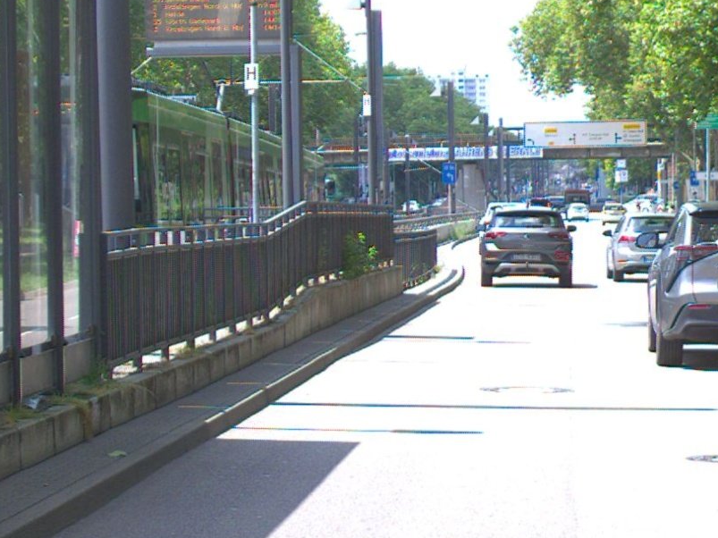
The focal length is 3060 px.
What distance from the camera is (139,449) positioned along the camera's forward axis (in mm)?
17345

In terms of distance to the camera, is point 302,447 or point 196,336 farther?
point 196,336

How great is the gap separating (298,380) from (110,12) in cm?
568

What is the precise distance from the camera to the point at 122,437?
1799 centimetres

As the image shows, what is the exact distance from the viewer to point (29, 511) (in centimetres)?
1377

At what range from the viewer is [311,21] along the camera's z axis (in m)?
34.0

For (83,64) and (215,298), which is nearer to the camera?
(83,64)

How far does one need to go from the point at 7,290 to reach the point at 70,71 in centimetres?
238

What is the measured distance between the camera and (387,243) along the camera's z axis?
41.8 meters

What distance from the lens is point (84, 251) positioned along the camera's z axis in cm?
1797

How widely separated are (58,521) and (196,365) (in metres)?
8.14

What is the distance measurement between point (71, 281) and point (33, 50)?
6.09 feet

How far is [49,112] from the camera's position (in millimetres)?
17035

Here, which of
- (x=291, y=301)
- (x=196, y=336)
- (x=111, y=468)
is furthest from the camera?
(x=291, y=301)

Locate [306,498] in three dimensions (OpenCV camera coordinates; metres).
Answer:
(-0.27, 1.17, 15.87)

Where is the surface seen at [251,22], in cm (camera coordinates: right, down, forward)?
(-122, -279, 3494)

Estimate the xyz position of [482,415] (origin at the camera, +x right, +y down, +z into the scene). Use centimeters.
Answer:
(89, 104, 2198)

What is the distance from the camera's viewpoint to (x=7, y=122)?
16.8m

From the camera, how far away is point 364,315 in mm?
35995

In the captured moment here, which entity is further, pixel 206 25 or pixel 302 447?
pixel 206 25

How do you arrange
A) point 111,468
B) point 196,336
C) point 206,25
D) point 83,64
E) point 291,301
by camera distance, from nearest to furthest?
point 111,468, point 83,64, point 196,336, point 291,301, point 206,25

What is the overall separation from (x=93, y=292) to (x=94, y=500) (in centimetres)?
412

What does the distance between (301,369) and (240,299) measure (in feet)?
3.15
